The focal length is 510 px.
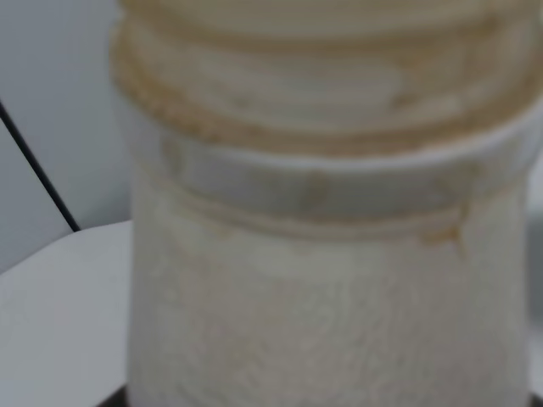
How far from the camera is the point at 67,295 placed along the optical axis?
0.236 metres

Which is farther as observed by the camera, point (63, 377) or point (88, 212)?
point (88, 212)

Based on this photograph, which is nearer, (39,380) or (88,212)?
(39,380)

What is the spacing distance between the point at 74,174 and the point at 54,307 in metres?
0.100

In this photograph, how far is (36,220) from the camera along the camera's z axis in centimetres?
27.7

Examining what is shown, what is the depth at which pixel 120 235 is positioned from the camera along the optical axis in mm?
264

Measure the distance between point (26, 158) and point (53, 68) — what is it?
2.10 inches

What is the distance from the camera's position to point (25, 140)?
0.296 metres

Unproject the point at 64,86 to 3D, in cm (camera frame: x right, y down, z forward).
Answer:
(-11.9, -6.5, 29.8)

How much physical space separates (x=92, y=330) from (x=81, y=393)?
1.12 inches

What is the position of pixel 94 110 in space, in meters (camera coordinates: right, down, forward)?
(-0.105, -0.053, 0.309)

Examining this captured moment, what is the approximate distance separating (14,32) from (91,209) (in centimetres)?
10.4

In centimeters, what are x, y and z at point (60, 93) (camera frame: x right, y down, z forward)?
(-12.1, -6.1, 29.9)

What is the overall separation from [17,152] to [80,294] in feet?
0.338

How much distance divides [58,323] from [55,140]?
0.399 ft

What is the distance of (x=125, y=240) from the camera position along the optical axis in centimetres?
26.1

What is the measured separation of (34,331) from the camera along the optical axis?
22.3cm

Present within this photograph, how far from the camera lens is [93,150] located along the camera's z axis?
310mm

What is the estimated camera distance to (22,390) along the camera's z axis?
20.2cm

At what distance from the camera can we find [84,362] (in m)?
0.209

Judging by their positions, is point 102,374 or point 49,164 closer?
point 102,374
